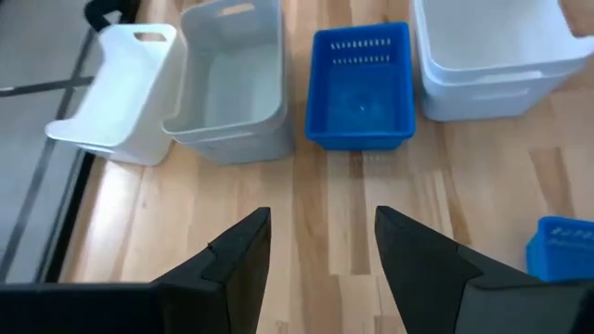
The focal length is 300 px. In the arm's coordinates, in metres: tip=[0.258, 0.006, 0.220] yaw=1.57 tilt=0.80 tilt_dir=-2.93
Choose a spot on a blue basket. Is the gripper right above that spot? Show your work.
Blue basket: at (359, 119)
Going straight down, the gripper lands at: (358, 277)
Error right in the image ≈ 0.018 m
Error up in the image ≈ 0.191 m
Image right, in the arm's axes = (cos(yaw), sin(yaw)) = (cos(1.57), sin(1.57)) = (0.001, 1.000)
Image up, in the arm's axes = (-sin(yaw), cos(yaw)) = (-1.000, 0.001)
Move = error right * image right + error up * image up = 0.018 * (0.001, 1.000) + 0.191 * (-1.000, 0.001) = (-0.191, 0.018) m
New position = tip + move = (0.258, 0.006) + (-0.191, 0.018) = (0.067, 0.024) m
Length of the move = sqrt((-0.191)^2 + 0.018^2) = 0.192 m
Lined up (within 0.02 m)? 0.192 >= 0.02, so no
